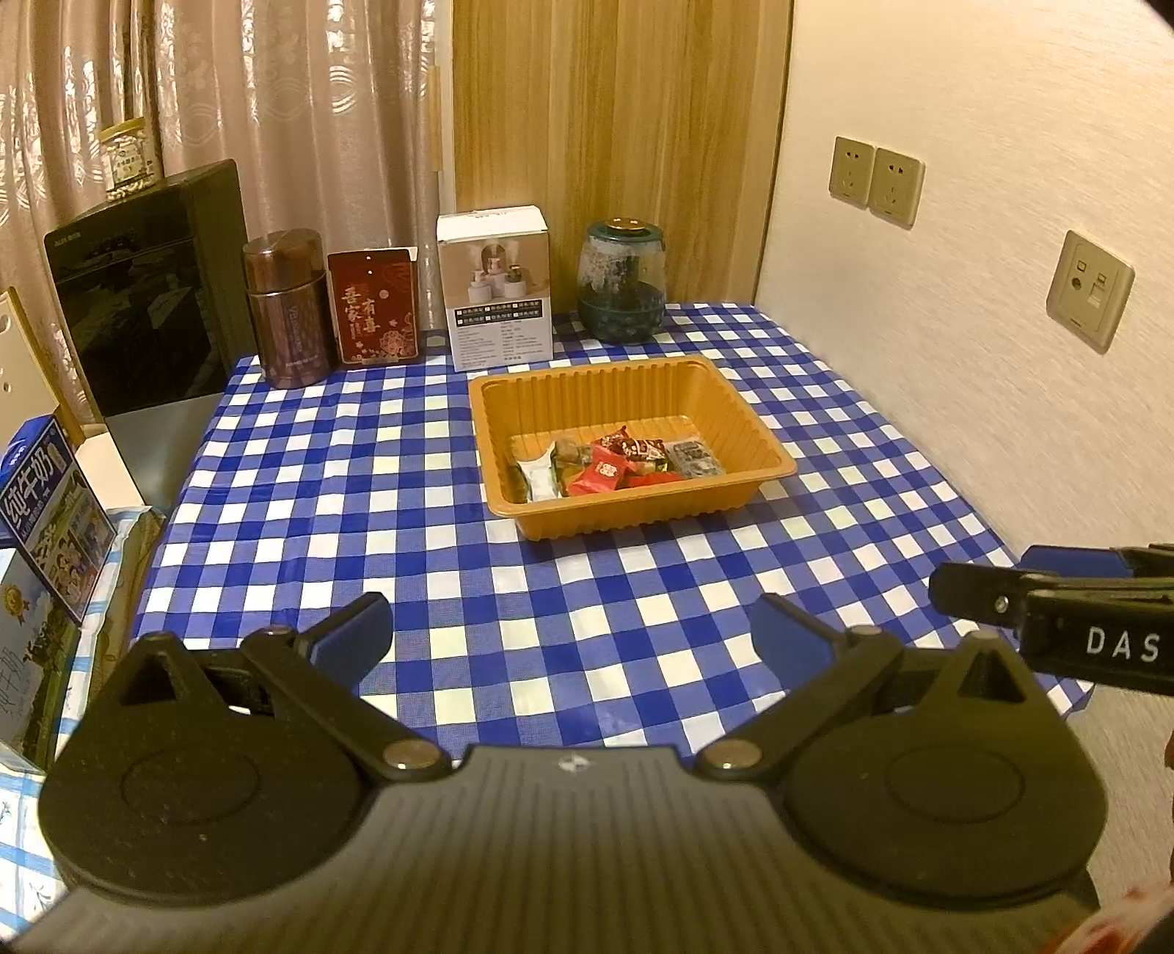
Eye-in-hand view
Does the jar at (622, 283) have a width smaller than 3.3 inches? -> No.
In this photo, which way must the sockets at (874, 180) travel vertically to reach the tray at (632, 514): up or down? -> Down.
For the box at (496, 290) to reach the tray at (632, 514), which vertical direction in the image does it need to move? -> Down.
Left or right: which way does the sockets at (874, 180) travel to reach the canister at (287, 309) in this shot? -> Left.
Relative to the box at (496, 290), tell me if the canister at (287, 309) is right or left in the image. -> Left.
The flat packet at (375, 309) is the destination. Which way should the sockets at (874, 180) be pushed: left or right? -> Left.
